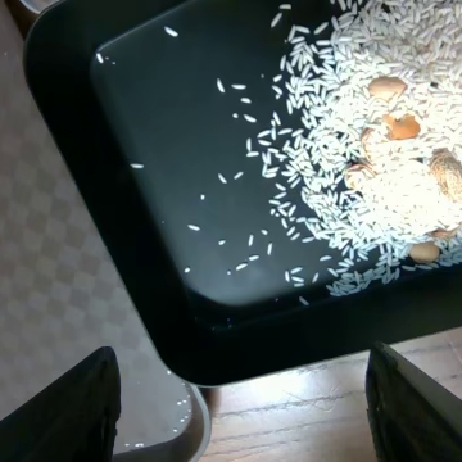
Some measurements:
Prompt: Is the gap between the fingertips and the black tray near (x=137, y=109) smaller than 10 cm? Return a boolean.
Response: false

